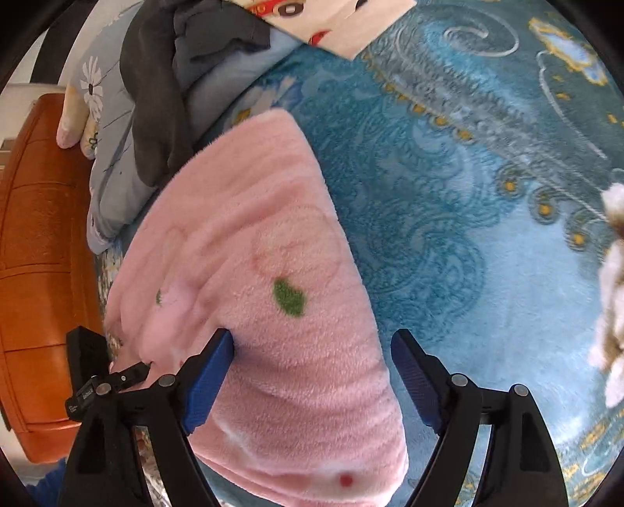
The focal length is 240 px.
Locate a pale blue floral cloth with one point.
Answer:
[109, 164]

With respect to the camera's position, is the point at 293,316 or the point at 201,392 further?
the point at 293,316

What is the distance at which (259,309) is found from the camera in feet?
0.34

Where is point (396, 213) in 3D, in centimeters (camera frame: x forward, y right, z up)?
(11.8, 4.3, 2.9)

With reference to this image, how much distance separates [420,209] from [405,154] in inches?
1.26

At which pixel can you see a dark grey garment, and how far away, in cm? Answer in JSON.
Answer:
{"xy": [155, 97], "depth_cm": 15.4}

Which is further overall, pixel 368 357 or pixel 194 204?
pixel 194 204

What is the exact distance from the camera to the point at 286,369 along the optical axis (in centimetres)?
9.6

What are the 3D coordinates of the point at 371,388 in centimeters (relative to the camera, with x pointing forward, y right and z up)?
(9.4, 2.6, -5.2)

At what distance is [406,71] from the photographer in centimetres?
10.4

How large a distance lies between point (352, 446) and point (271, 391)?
4.6 cm

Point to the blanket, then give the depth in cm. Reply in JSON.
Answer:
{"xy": [468, 215], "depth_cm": 9.8}

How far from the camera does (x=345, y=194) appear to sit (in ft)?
0.43

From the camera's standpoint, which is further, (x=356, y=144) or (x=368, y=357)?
(x=356, y=144)

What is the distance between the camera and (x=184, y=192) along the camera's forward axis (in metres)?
0.13

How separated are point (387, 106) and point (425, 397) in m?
0.15

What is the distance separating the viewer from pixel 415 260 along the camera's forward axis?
0.372 ft

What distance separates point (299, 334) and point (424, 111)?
0.13 meters

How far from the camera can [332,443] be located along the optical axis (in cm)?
8.6

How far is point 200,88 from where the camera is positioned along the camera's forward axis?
154mm
